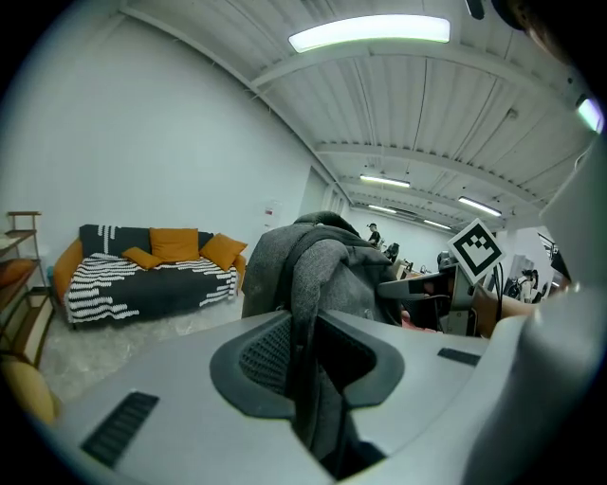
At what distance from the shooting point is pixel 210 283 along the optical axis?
1397mm

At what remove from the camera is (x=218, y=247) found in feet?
5.858

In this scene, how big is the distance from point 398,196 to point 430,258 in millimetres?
3348

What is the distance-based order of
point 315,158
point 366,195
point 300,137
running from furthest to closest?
point 366,195
point 315,158
point 300,137

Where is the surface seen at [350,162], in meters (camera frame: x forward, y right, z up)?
(3.966, 1.342, 2.386)

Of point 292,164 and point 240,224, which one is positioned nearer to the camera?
point 240,224

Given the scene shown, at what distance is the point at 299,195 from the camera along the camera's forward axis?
152.53 inches

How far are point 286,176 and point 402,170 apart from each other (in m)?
3.211

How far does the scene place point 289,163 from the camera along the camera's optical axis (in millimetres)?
3139

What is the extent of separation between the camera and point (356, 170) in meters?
4.453

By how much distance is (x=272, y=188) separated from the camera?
2.925 meters

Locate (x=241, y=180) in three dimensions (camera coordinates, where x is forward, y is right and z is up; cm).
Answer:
(222.5, -110.8, 102.7)

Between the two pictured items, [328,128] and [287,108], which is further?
[328,128]

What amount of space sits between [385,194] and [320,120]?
4.374m

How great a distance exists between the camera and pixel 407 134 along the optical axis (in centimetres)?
203.6

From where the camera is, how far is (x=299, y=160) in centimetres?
341.2

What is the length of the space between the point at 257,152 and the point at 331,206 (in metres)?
4.125

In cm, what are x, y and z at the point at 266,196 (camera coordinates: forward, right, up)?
(283.7, -83.3, 91.0)

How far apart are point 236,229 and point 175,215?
3.462 feet

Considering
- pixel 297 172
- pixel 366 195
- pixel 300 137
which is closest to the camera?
pixel 300 137

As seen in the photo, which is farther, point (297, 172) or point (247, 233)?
point (297, 172)

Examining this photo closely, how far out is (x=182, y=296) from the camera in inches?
43.86

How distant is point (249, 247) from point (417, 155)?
406.1 centimetres
